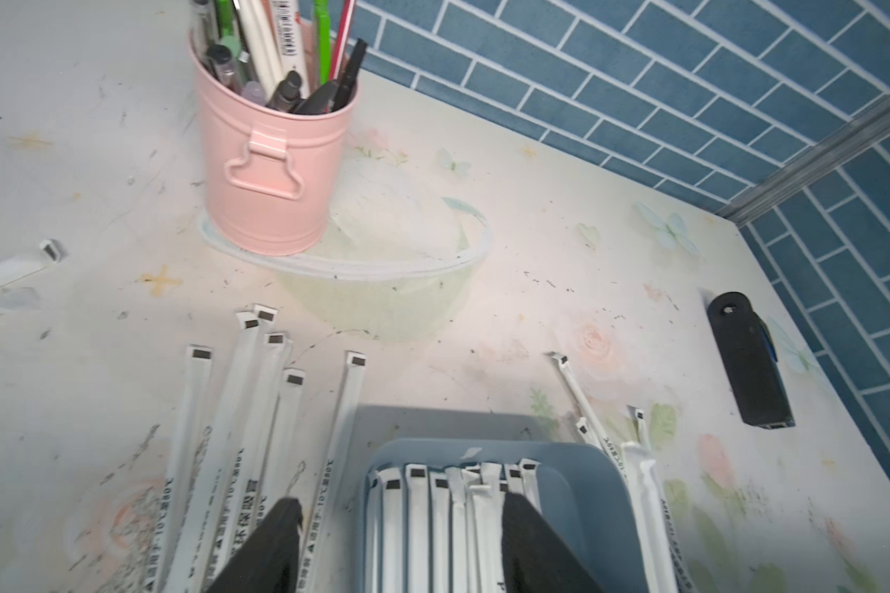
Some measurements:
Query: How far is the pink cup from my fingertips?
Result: About 174 mm from the pink cup.
